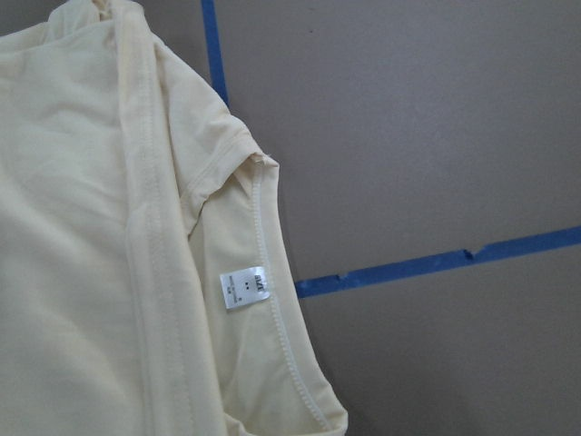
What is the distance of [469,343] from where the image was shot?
0.737 ft

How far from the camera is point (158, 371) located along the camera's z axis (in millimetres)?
227

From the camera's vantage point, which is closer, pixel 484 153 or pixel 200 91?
pixel 484 153

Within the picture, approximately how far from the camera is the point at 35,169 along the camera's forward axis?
0.947 ft

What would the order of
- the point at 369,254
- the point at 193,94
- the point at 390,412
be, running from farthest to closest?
1. the point at 193,94
2. the point at 369,254
3. the point at 390,412

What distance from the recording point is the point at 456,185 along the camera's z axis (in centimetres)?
25.6

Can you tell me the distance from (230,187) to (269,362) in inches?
4.25

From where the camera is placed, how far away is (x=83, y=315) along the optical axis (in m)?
0.247

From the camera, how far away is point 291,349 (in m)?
0.228

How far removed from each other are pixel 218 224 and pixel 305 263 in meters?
0.059

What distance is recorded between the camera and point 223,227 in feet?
0.842

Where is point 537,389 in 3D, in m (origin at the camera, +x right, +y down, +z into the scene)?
(0.126, 0.088, 0.214)

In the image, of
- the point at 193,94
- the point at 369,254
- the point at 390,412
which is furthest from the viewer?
the point at 193,94

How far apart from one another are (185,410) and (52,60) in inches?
10.81

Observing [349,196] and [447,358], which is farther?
[349,196]

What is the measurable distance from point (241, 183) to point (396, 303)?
0.118 m

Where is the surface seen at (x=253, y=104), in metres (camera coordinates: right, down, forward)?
(-0.027, -0.078, 0.295)

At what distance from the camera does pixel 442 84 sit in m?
0.281

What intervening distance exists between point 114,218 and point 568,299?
0.886ft

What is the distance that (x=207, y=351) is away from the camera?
9.03 inches

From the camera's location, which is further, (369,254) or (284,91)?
(284,91)

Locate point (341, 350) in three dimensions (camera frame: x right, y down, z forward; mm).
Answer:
(28, 73, 230)

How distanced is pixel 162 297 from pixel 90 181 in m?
0.102
